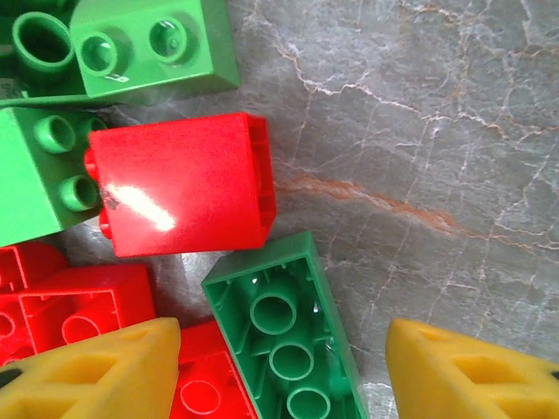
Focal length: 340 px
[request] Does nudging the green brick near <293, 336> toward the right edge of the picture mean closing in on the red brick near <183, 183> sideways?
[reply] No.
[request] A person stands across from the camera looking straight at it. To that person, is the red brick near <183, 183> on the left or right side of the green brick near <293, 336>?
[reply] Right.
